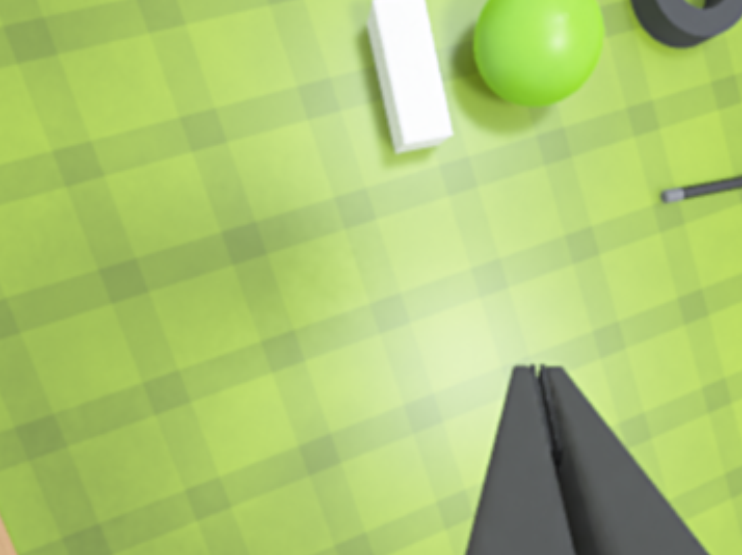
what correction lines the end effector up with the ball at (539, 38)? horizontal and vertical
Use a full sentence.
Aligning the claw with the ball at (539, 38) in the gripper's frame takes 1.8cm to the right and 4.4cm up.
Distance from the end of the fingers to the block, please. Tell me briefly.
Straight-line range from the fingertips to the block: 16.1cm.
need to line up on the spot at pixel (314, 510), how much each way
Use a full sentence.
The gripper is lined up with the spot at pixel (314, 510) once it moves 8.0cm to the left and 15.6cm down.
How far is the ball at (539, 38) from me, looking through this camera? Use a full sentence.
The range from the camera to the ball at (539, 38) is 22.2cm.
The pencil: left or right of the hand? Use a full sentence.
In this image, the pencil sits on the gripper's right.
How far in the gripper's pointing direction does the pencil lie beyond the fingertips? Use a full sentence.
The forward distance from the fingertips along the tool axis to the pencil is 19.2cm.
